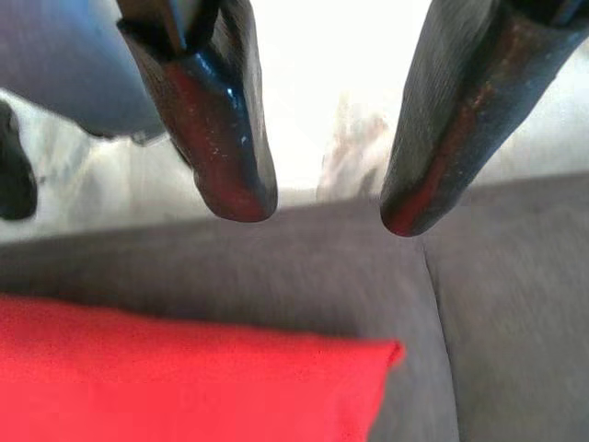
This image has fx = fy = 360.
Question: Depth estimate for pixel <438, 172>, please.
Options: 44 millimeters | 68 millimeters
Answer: 68 millimeters

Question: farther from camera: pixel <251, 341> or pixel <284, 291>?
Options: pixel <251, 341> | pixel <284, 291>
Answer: pixel <284, 291>

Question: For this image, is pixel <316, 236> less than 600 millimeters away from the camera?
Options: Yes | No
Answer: Yes

